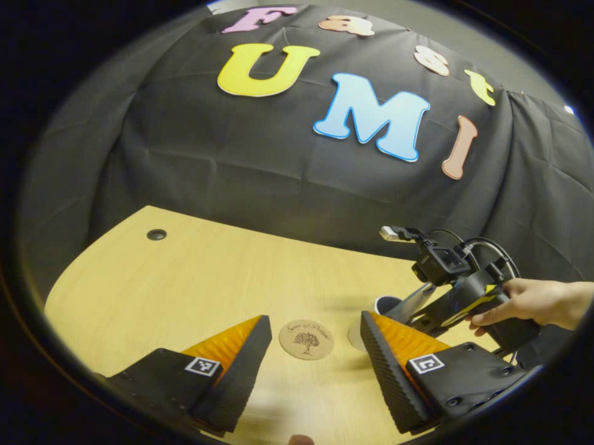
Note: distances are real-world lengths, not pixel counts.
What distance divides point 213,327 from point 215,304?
0.066 metres

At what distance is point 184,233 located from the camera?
572 millimetres

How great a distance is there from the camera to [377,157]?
27.91 inches

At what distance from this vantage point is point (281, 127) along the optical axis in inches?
25.67

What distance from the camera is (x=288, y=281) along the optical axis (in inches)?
19.68

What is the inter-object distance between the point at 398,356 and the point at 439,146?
964mm

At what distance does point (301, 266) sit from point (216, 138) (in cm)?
61.1

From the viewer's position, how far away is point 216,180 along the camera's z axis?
28.02 inches

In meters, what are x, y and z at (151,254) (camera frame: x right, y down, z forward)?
(-0.393, 0.091, 0.422)

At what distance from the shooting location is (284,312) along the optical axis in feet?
1.277

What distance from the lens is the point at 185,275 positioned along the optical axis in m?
0.406

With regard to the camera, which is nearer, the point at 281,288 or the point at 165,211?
the point at 281,288

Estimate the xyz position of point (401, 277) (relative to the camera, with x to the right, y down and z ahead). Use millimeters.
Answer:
(396, 236, 656)

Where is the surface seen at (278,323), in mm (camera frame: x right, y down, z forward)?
(-42, 232, 354)

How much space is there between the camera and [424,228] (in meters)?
0.826

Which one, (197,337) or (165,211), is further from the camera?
(165,211)

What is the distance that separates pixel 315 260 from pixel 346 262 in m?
0.120

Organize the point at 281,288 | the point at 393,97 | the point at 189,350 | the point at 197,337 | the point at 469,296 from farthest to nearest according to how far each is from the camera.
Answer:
the point at 393,97 > the point at 281,288 > the point at 197,337 > the point at 469,296 > the point at 189,350

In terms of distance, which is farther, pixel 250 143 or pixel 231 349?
pixel 250 143

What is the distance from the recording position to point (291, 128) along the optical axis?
657mm

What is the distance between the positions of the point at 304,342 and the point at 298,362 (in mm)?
54

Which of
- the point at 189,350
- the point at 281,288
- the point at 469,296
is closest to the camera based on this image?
the point at 189,350

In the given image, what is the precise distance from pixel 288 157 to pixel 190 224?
44.5cm
